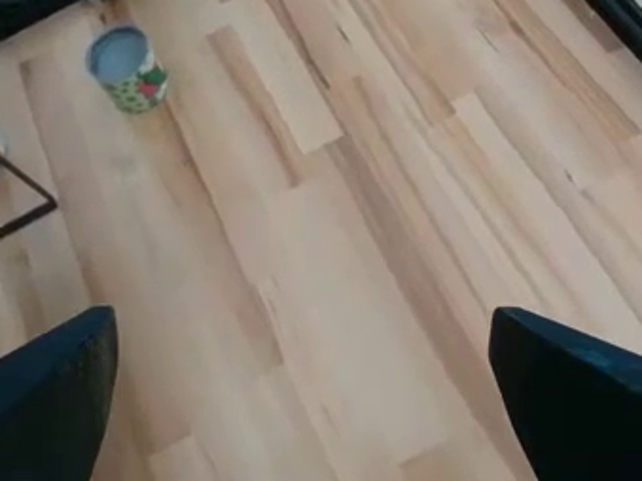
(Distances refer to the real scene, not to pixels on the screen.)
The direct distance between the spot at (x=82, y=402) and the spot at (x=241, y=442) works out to 43 cm.
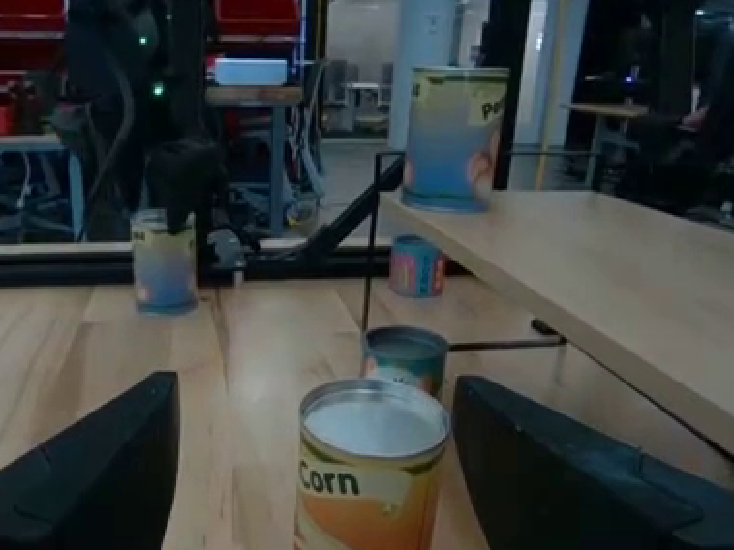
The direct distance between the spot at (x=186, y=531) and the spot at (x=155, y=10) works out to 39 cm.
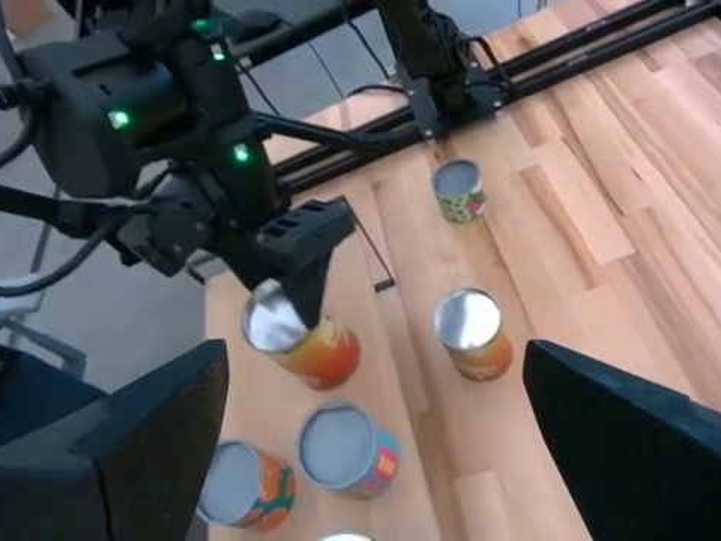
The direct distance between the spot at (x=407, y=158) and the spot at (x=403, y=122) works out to 8 cm.
